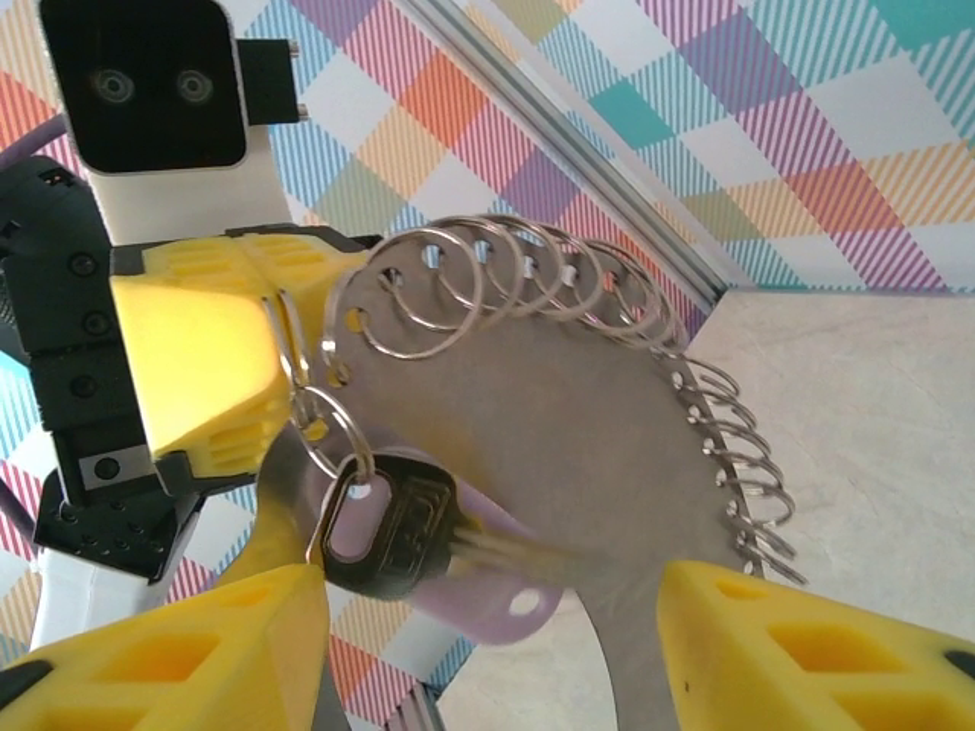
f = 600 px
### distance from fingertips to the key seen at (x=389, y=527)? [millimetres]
19mm

